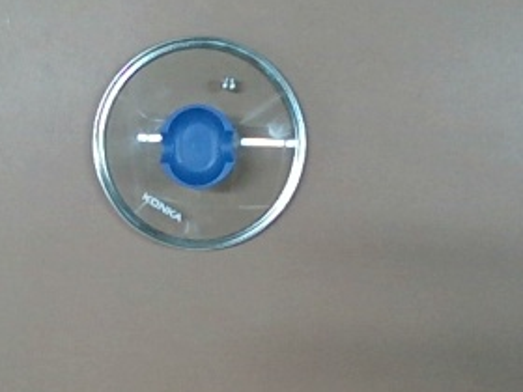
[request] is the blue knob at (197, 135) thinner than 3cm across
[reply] No
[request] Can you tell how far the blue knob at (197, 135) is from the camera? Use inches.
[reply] 21.1in
